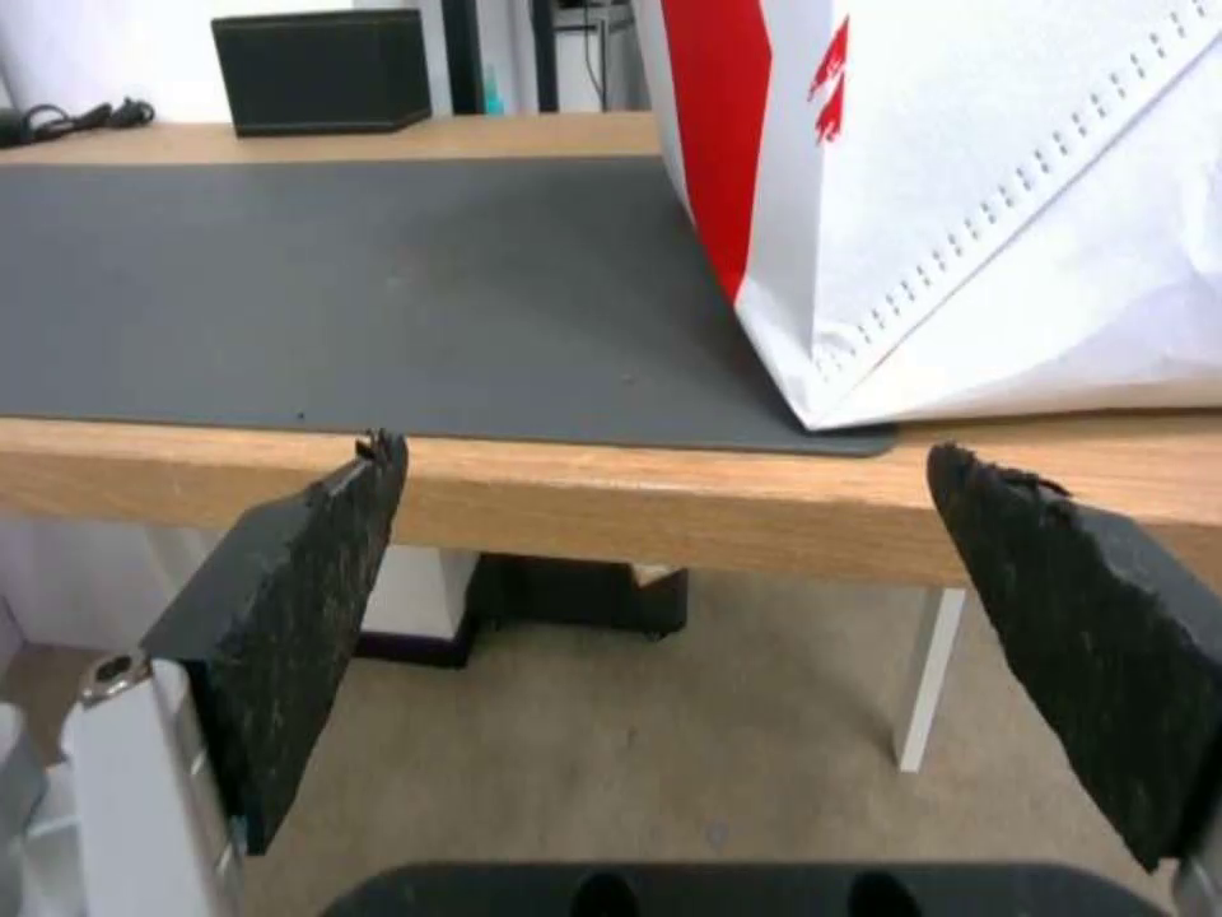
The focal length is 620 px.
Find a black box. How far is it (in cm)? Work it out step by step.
Pixel: (316, 71)
Edge pixels: (224, 78), (425, 67)
Size in pixels = sqrt((425 - 224)**2 + (78 - 67)**2) = 201 px
Physical size ~ 23.1 cm
Distance = focal length * physical size / size in pixels = 620 * 23.1 / 201 = 71.3 cm
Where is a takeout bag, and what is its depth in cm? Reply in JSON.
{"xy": [952, 201], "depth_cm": 19.8}
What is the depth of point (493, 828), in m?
0.994
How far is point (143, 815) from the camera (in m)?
0.061
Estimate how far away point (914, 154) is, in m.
0.195
